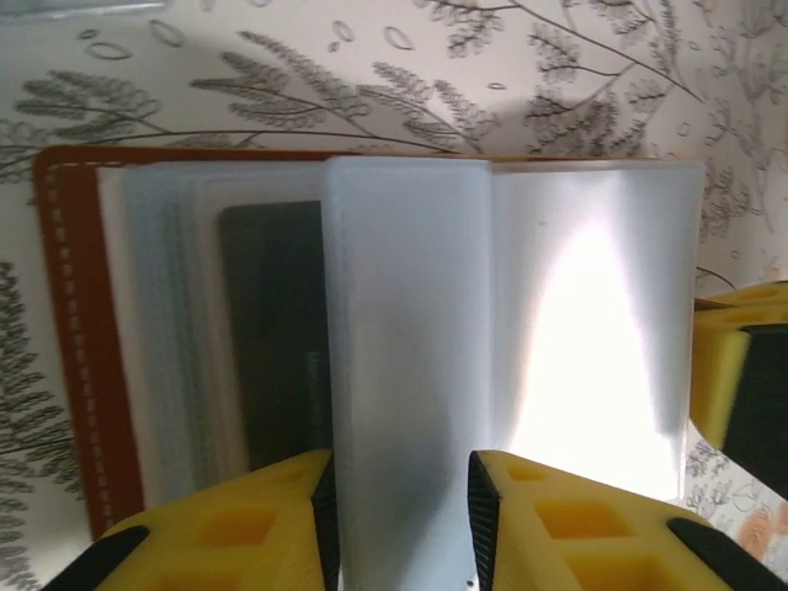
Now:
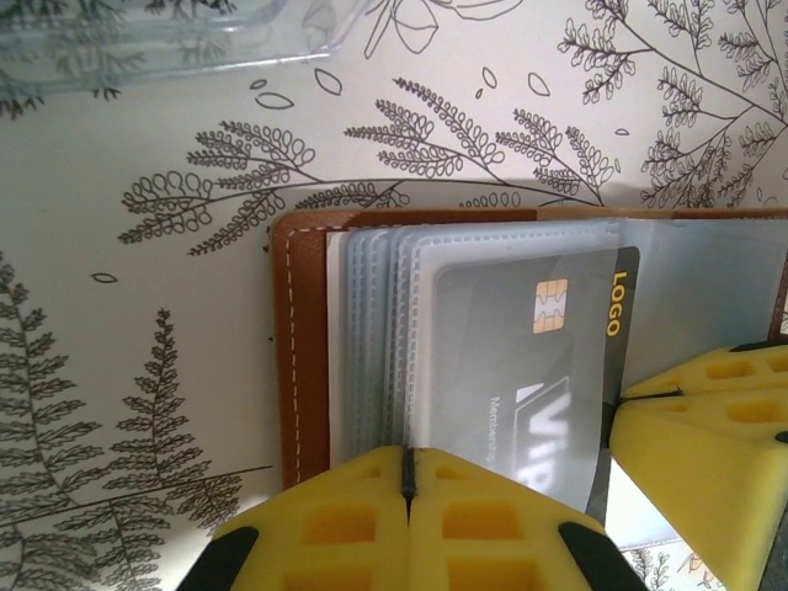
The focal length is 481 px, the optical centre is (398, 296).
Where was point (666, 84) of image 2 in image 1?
[538, 40]
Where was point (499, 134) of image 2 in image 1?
[361, 87]
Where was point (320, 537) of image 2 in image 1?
on the gripper
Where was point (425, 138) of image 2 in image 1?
[280, 90]
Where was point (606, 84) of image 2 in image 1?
[473, 39]
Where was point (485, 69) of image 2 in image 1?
[339, 23]
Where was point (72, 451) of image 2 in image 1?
out of view
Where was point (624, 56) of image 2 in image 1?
[489, 12]
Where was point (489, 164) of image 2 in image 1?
[353, 116]
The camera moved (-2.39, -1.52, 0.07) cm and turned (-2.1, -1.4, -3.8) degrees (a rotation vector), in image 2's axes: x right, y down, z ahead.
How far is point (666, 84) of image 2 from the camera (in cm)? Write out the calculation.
In image 1: (538, 40)
Lens distortion: small
Without the rotation = (538, 40) rotated by (2.1, 1.4, 3.8) degrees = (572, 25)
Shift in x = 572 − 666 = -94 px
Pixels from centre = 572 − 398 = 174 px
Depth = (focal length × move right − pixels from centre × move ahead) / shift = (481 × (-2.39) − 174 × 0.07) / (-94) = (-1149.59 − 12.18) / (-94) = -1161.77 / (-94) = 12.4 cm
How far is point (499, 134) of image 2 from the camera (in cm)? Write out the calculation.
In image 1: (361, 87)
Lens distortion: small
Without the rotation = (361, 87) rotated by (2.1, 1.4, 3.8) degrees = (387, 64)
Shift in x = 387 − 499 = -112 px
Pixels from centre = 387 − 398 = -11 px
Depth = (focal length × move right − pixels from centre × move ahead) / shift = (481 × (-2.39) − (-11) × 0.07) / (-112) = (-1149.59 − (-0.77)) / (-112) = -1148.82 / (-112) = 10.3 cm
